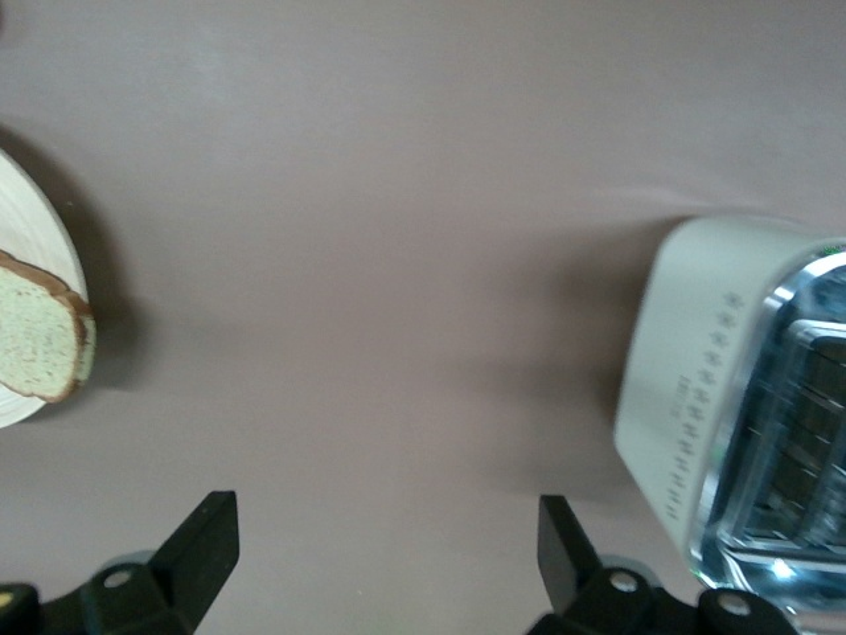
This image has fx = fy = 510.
In the wrist camera image, what side-to-side and up-down translation aligns the tool tip with the plate at <33, 234>?
a. 0.322 meters left; 0.100 meters up b. 0.322 meters left; 0.100 meters down c. 0.322 meters right; 0.100 meters up d. 0.322 meters right; 0.100 meters down
a. 0.322 meters left; 0.100 meters up
In this wrist-cam shot, should you move up or down to point straight at the bread at <45, 318>?
a. up b. down
a. up
Where is the bread at <45, 318> left-right relative to the gripper fingers, and how far?
a. 0.311 meters right b. 0.311 meters left
b. 0.311 meters left
Would the gripper still be short of the plate at <33, 234> after advancing 0.37 meters in the direction it points?
a. No b. Yes
a. No
